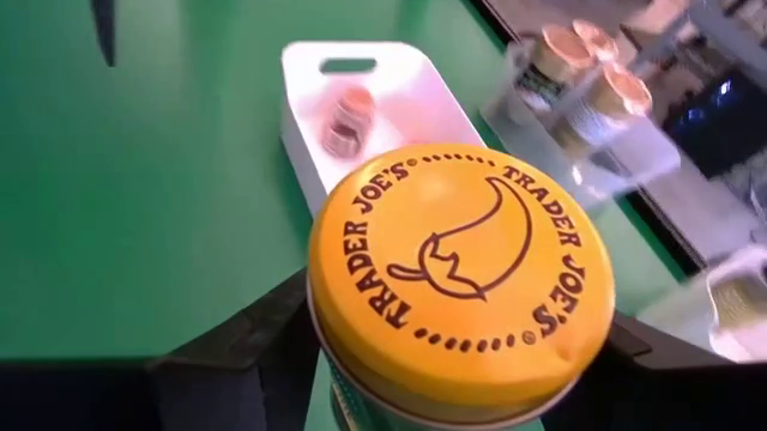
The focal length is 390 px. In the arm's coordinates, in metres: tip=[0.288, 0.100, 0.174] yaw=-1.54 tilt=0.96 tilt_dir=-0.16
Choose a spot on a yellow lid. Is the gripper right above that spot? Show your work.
Yellow lid: at (461, 271)
Where the gripper would land: (419, 282)
Offset right in the image ≈ -0.007 m, after correcting for the viewing angle (in raw pixels, the point is right of the landing spot)
Offset up in the image ≈ -0.016 m, after correcting for the viewing angle (in raw pixels, the point is above the landing spot)
Image right, in the arm's axes = (cos(yaw), sin(yaw)) = (cos(-1.54), sin(-1.54)) = (0.031, -1.000)
Image up, in the arm's axes = (-sin(yaw), cos(yaw)) = (1.000, 0.031)
Move = offset right × image right + offset up × image up = -0.007 × (0.031, -1.000) + (-0.016) × (1.000, 0.031) = (-0.016, 0.007) m
Target = tip + move = (0.288, 0.100) + (-0.016, 0.007) = (0.272, 0.107) m
Distance to move = √((-0.016)² + 0.007²) = 0.017 m
Lined up (within 0.02 m)? 0.017 < 0.02, so yes
